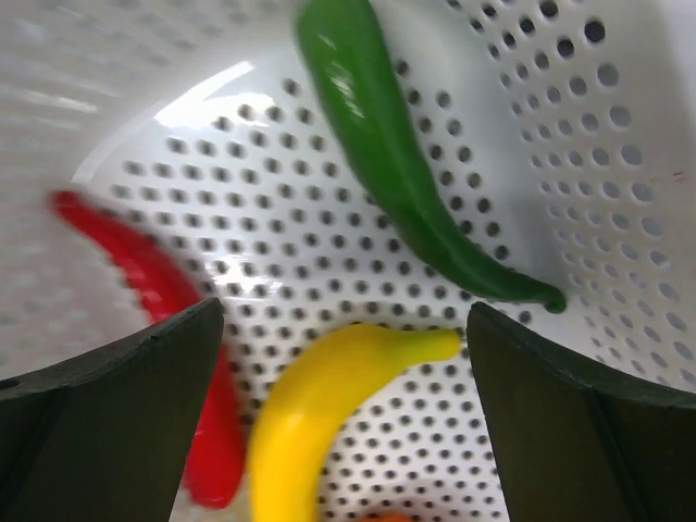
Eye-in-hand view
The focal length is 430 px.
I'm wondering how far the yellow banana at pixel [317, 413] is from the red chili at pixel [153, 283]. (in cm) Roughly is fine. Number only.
9
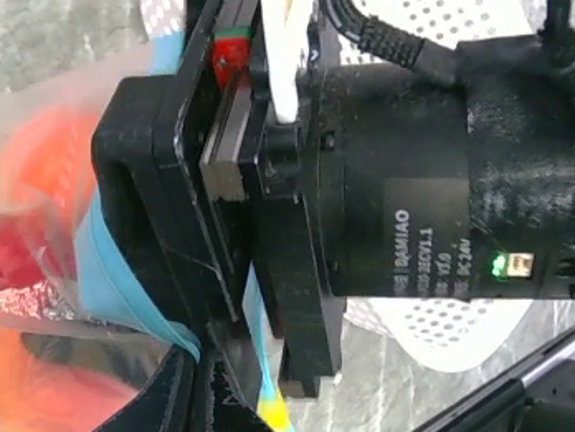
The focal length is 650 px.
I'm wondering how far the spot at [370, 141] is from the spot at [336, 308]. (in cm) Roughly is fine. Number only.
4
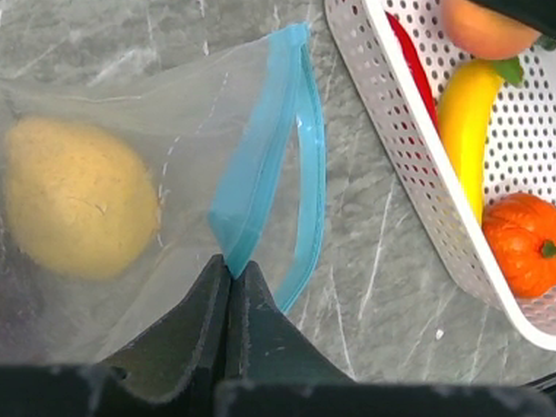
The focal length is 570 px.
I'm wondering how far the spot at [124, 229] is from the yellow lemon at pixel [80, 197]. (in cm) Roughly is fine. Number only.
3
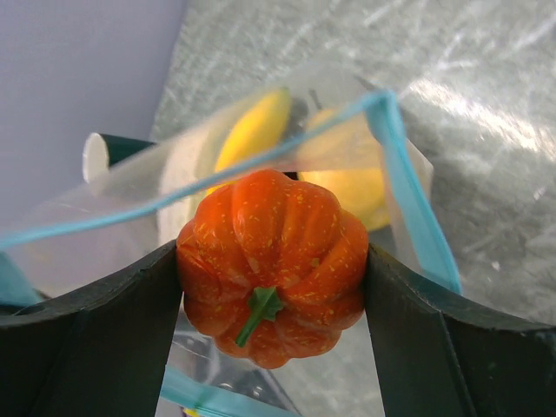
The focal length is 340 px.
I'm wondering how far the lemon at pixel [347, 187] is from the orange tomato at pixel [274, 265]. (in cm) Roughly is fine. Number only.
12
